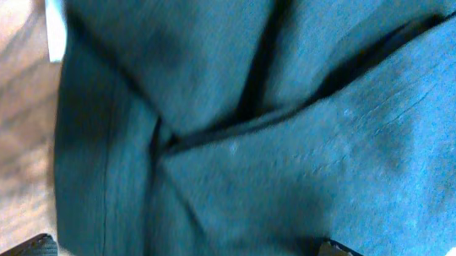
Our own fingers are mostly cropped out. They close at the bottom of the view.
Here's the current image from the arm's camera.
How far is the black garment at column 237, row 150 from the end of the gripper fingers? Tell me briefly. -> 4.1cm from the fingertips.
